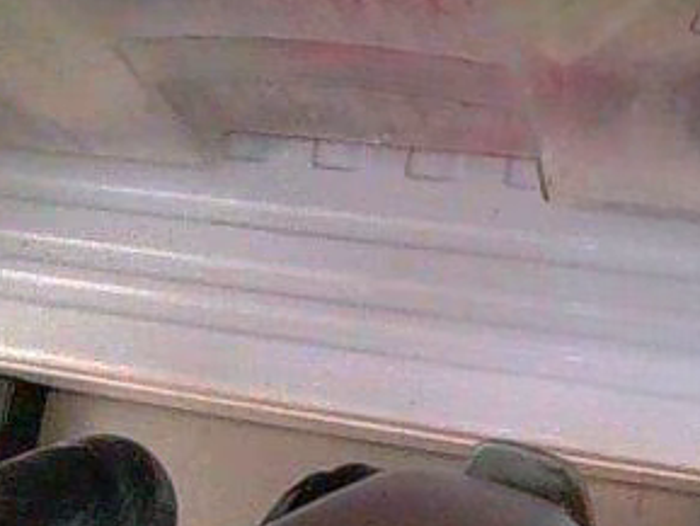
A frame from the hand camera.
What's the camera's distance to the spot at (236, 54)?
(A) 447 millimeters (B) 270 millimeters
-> A
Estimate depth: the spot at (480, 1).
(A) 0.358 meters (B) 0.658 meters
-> A
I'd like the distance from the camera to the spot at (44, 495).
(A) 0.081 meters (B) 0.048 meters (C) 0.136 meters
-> A
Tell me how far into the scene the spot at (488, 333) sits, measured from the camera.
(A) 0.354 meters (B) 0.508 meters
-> B
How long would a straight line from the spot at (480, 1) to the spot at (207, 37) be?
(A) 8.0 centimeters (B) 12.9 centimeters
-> B
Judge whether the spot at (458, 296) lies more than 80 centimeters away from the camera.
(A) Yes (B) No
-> B
